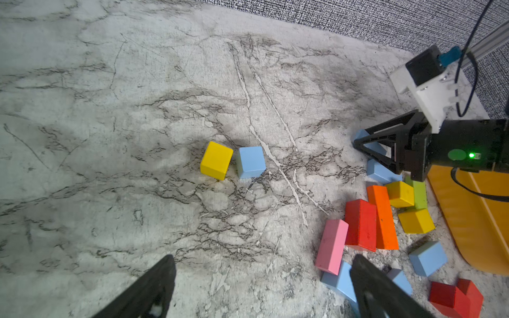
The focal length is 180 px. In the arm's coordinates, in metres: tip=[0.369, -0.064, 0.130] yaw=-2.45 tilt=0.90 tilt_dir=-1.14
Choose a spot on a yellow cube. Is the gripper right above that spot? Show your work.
Yellow cube: pixel (216, 160)
Where the gripper would land: (227, 250)
Error right in the image ≈ -0.022 m
Error up in the image ≈ 0.087 m
Image right, in the arm's axes = (cos(yaw), sin(yaw)) = (cos(-2.45), sin(-2.45)) = (-0.770, -0.638)
Image up, in the arm's axes = (-sin(yaw), cos(yaw)) = (0.638, -0.770)
Move = error right * image right + error up * image up = -0.022 * (-0.770, -0.638) + 0.087 * (0.638, -0.770) = (0.072, -0.053) m
Goal = tip + move = (0.369, -0.064) + (0.072, -0.053) = (0.441, -0.117) m
Length of the move = sqrt(0.072^2 + (-0.053)^2) = 0.089 m
Lined up (within 0.02 m)? 0.089 >= 0.02, so no
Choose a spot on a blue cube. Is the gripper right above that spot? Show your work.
Blue cube: pixel (250, 162)
Where the gripper would land: (227, 250)
Error right in the image ≈ 0.016 m
Error up in the image ≈ 0.090 m
Image right, in the arm's axes = (cos(yaw), sin(yaw)) = (cos(-2.45), sin(-2.45)) = (-0.770, -0.638)
Image up, in the arm's axes = (-sin(yaw), cos(yaw)) = (0.638, -0.770)
Move = error right * image right + error up * image up = 0.016 * (-0.770, -0.638) + 0.090 * (0.638, -0.770) = (0.045, -0.080) m
Goal = tip + move = (0.369, -0.064) + (0.045, -0.080) = (0.414, -0.144) m
Length of the move = sqrt(0.045^2 + (-0.080)^2) = 0.092 m
Lined up (within 0.02 m)? 0.092 >= 0.02, so no
